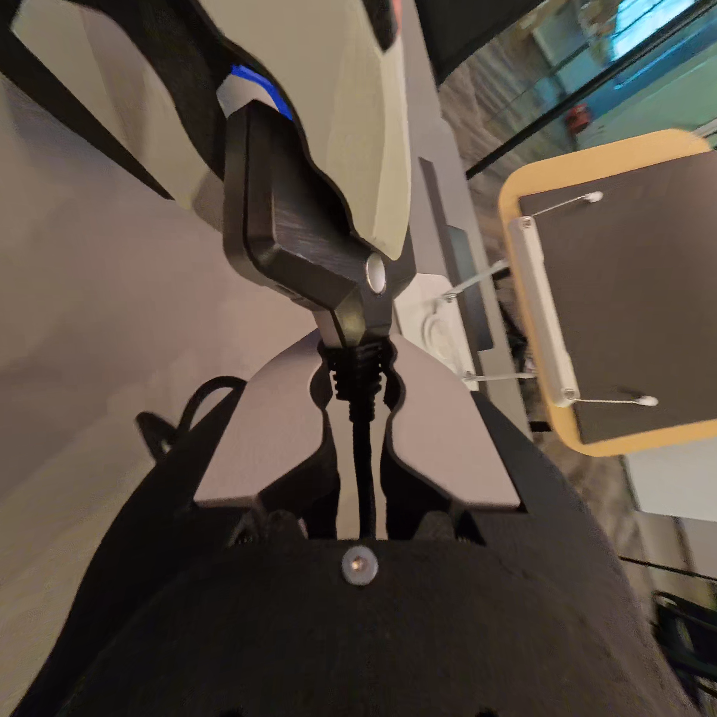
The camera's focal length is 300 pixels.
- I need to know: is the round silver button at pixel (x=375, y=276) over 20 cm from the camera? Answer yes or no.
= no
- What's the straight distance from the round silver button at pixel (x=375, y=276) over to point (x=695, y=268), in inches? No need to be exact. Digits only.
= 17
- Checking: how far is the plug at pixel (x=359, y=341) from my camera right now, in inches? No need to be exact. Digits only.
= 4
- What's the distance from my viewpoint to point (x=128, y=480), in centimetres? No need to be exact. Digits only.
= 21
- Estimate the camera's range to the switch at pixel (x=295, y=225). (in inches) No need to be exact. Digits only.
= 3
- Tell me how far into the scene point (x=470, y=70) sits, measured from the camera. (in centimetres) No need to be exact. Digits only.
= 294
